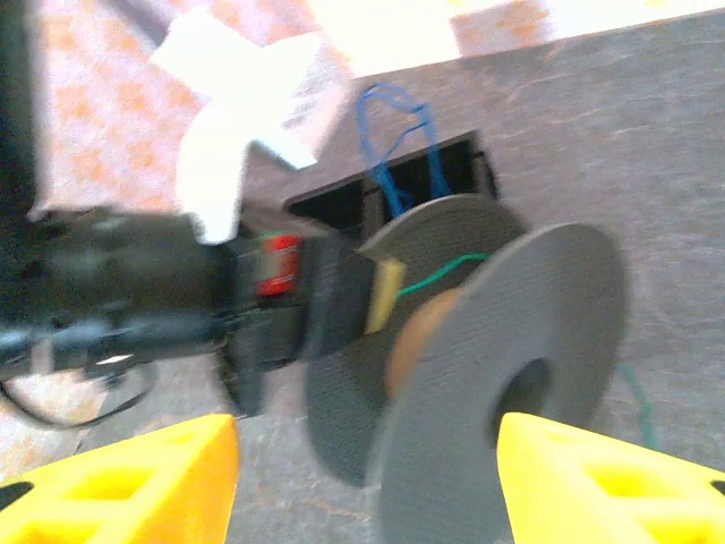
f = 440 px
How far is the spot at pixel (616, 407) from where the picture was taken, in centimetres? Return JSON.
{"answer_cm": 35.2}
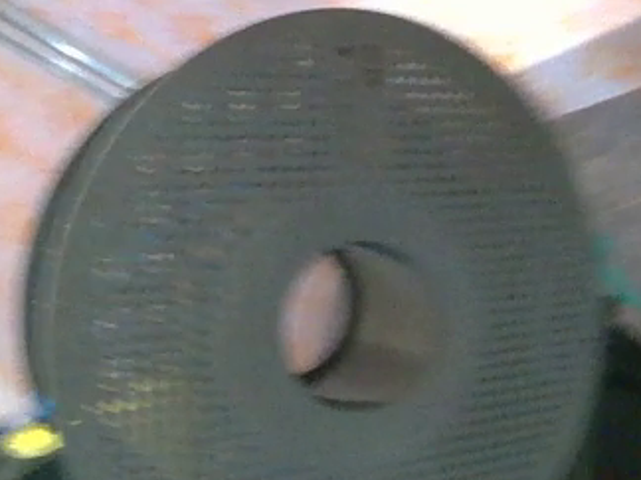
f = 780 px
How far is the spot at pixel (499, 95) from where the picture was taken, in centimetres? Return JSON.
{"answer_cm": 27.0}
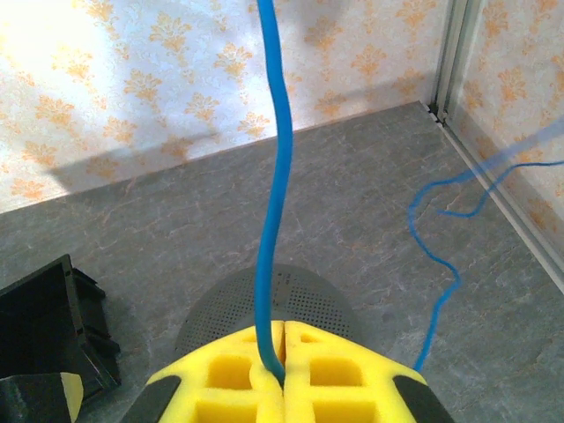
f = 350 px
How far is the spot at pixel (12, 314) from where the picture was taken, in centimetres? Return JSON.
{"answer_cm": 45.7}
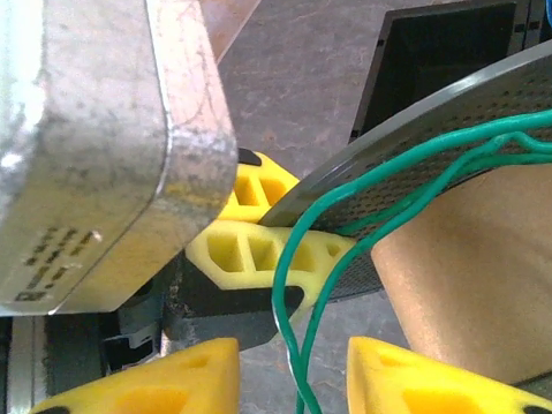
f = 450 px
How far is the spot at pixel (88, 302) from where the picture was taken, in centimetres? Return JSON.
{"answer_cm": 7.0}
